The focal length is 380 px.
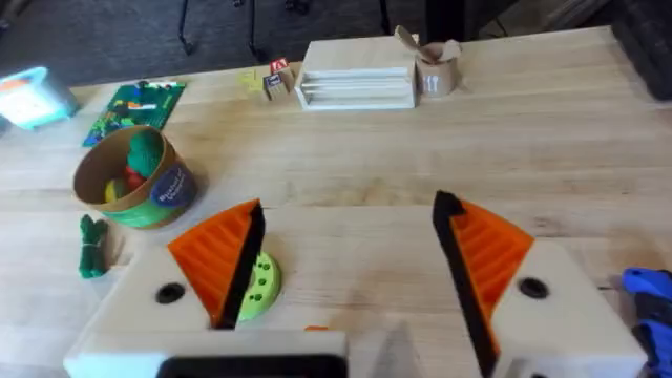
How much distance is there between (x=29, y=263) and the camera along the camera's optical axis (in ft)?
1.96

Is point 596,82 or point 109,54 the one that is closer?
point 596,82

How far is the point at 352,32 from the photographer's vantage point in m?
2.13

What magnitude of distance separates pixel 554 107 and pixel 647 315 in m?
0.32

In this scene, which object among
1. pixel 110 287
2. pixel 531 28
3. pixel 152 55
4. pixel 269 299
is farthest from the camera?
pixel 152 55

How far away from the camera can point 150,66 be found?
93.34 inches

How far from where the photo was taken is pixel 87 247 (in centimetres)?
56.4

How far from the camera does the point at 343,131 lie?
62.6 cm

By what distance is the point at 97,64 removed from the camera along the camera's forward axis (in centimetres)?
249.6

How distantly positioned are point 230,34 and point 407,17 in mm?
1095

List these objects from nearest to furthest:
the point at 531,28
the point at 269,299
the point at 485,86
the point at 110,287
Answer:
the point at 269,299 < the point at 110,287 < the point at 485,86 < the point at 531,28

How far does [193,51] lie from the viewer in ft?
7.76

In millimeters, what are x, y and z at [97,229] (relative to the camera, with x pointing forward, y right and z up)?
(590, -374, -71)

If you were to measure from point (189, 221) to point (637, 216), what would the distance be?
602 millimetres

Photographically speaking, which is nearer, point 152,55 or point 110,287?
point 110,287

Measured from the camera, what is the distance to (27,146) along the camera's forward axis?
2.529ft

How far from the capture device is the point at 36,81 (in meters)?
0.75

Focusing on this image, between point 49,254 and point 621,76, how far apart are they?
0.93 meters

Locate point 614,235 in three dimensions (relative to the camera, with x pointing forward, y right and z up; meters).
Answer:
(0.457, 0.327, -0.062)

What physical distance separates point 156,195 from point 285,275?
21.7 centimetres

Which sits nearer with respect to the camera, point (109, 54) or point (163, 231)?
point (163, 231)

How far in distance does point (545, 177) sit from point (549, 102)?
0.14 m

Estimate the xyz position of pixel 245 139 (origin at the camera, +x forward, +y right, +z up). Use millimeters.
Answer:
(658, -163, 76)
